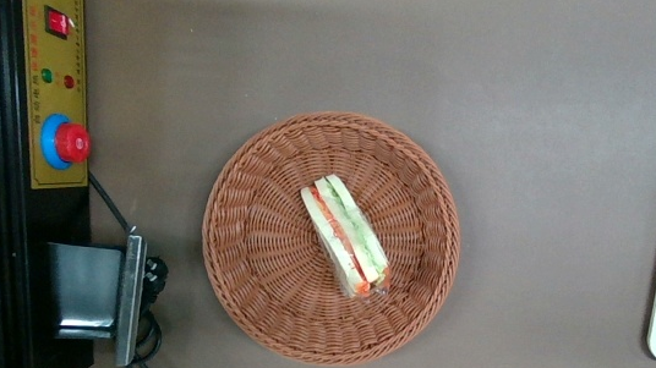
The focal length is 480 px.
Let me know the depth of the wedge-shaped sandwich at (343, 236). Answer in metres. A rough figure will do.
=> About 0.50 metres from the camera.
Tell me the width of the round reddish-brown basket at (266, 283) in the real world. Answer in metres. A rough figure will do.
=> 0.29 metres wide.
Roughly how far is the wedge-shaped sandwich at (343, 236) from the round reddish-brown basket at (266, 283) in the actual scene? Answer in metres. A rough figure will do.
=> My estimate is 0.15 metres.
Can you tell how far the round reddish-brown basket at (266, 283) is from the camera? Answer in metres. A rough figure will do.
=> Somewhere near 0.59 metres.
